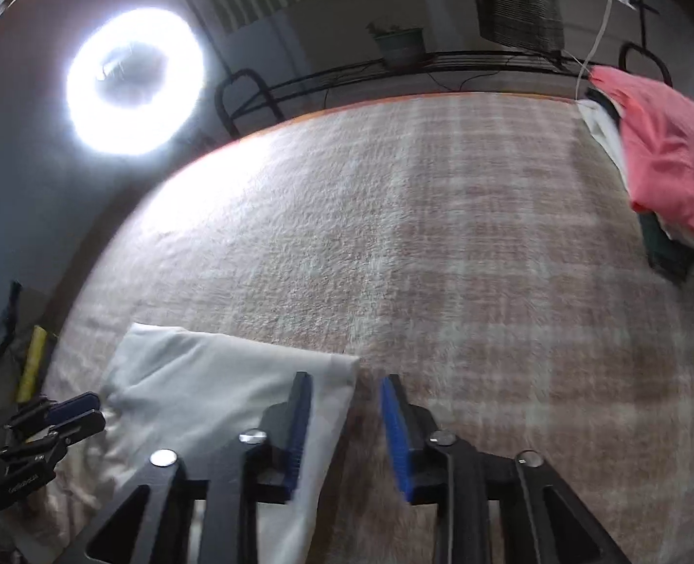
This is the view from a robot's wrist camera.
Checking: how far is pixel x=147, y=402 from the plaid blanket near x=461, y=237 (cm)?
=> 22.8 cm
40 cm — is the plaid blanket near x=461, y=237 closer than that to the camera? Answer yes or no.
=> yes
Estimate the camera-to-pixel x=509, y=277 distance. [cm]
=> 14.0 cm
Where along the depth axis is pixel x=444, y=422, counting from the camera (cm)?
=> 11.0 cm
